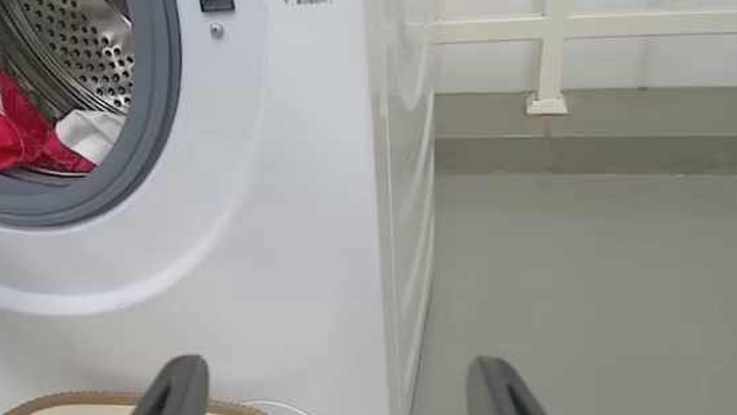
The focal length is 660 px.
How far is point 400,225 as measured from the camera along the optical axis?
510mm

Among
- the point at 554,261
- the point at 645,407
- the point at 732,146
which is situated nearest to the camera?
the point at 645,407

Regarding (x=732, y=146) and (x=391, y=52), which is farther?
(x=732, y=146)

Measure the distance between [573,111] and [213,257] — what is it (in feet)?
3.067

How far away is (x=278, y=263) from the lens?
47.6 centimetres

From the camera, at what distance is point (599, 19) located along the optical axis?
1.145 m

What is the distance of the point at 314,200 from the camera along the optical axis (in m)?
0.446

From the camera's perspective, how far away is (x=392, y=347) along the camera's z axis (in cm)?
51.1

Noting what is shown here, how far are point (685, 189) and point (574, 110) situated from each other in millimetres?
258

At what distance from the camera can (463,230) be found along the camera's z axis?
1.040 metres

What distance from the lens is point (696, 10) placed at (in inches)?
46.65

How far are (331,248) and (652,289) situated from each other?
22.39 inches

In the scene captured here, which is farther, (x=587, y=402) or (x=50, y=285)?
(x=587, y=402)

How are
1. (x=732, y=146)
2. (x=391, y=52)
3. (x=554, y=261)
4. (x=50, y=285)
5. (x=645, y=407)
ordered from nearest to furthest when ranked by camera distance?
1. (x=391, y=52)
2. (x=50, y=285)
3. (x=645, y=407)
4. (x=554, y=261)
5. (x=732, y=146)

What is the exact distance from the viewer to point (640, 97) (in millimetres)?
1297

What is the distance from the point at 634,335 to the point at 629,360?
48 mm

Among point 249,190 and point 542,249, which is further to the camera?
point 542,249

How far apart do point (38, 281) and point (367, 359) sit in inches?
11.52

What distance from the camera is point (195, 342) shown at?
52.7 cm

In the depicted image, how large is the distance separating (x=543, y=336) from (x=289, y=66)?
0.531 meters

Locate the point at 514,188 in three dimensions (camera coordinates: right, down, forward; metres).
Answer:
(0.245, -0.030, 1.155)

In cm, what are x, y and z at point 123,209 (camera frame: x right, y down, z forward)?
(-19.1, 0.2, 49.9)

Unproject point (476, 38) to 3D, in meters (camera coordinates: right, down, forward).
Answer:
(0.179, -0.284, 1.164)
